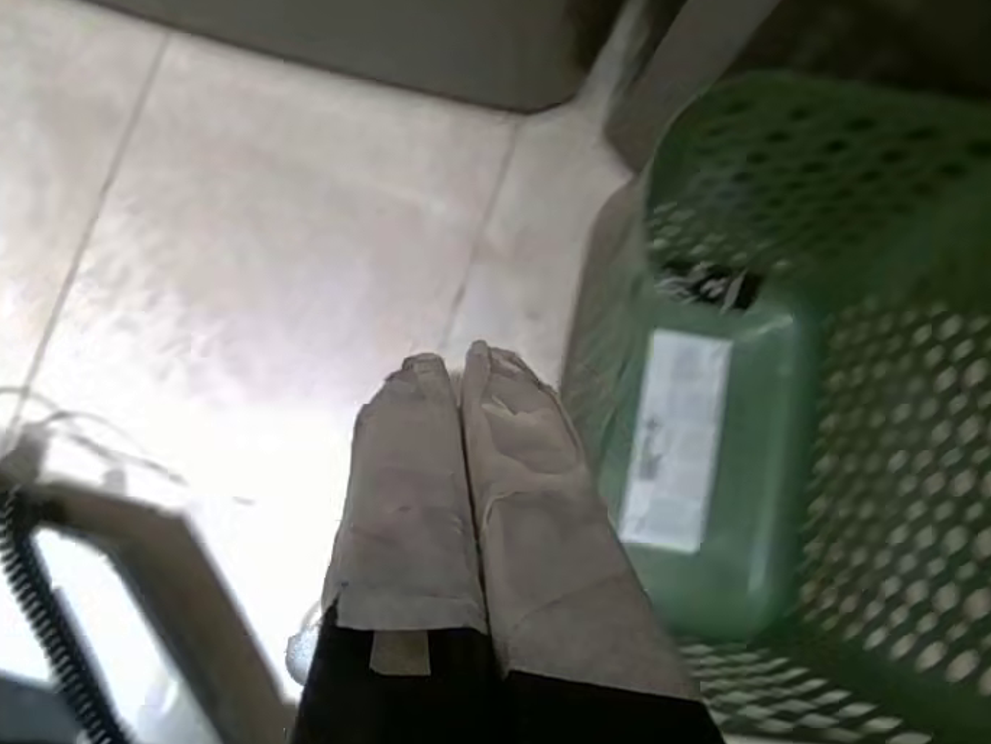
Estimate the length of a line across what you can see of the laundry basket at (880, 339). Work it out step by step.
True span ~ 40.6 cm
Endpoints: (813, 743), (921, 94)
Span in pixels = sqrt((921 - 813)**2 + (743 - 94)**2) = 658 px
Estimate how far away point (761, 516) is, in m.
0.859
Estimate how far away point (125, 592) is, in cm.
59.6
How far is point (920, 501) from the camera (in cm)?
67.5
